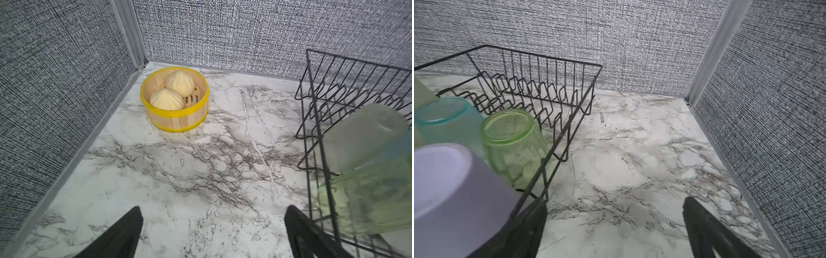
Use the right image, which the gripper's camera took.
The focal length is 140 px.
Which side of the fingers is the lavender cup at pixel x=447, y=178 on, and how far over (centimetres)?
left by 11.1
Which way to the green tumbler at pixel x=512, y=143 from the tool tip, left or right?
left
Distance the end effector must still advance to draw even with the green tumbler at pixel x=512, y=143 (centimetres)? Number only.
8.5
